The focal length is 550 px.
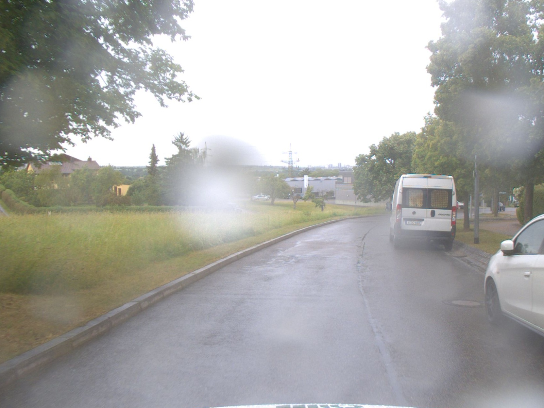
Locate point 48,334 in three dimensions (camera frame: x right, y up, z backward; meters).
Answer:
(-2.36, -1.31, -5.89)

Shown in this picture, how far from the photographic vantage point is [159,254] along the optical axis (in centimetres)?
1259

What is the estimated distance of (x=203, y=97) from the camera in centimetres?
996

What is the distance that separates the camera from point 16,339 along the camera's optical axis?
562 cm

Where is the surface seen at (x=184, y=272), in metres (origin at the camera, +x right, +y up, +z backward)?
(-1.73, -1.29, -10.97)

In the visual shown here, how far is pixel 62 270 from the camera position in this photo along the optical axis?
319 inches

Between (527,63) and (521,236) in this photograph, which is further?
(527,63)

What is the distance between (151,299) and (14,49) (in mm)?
3796

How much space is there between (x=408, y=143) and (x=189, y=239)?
53.9m

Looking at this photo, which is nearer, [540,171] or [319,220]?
[540,171]

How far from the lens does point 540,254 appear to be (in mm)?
5848

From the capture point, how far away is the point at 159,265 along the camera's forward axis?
1173cm

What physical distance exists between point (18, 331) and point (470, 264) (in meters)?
11.7

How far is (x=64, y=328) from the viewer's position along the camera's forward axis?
6.14 metres

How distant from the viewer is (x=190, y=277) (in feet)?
33.4

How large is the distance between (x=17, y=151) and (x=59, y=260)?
9.58 feet

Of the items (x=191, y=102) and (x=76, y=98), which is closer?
(x=76, y=98)

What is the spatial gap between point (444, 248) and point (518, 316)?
13.4 meters

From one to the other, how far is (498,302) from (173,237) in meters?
9.34

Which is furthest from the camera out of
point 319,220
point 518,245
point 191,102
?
point 319,220

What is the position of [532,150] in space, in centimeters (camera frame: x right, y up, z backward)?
(704, 138, -1459)

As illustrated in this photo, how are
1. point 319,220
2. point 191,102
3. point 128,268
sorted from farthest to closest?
point 319,220
point 128,268
point 191,102

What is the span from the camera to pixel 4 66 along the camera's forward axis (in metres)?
5.58
